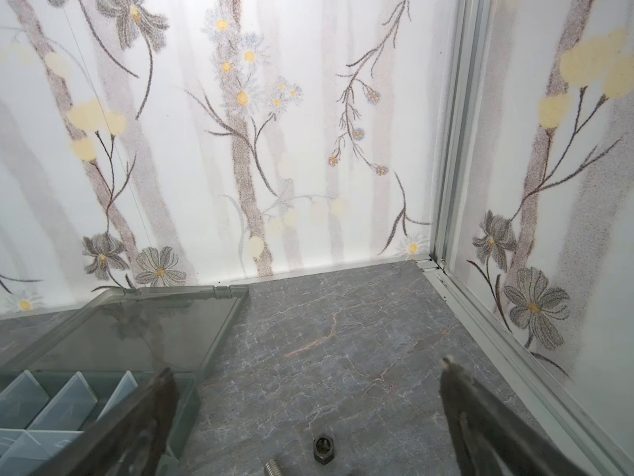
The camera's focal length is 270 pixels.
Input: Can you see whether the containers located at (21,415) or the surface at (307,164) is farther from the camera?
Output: the surface at (307,164)
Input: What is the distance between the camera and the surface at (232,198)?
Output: 20 in
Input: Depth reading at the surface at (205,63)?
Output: 17 in
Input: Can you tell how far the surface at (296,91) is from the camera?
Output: 18 in
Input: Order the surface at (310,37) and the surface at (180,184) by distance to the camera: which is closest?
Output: the surface at (310,37)
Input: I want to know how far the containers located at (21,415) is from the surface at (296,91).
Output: 22 in
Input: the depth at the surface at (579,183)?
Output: 12 in
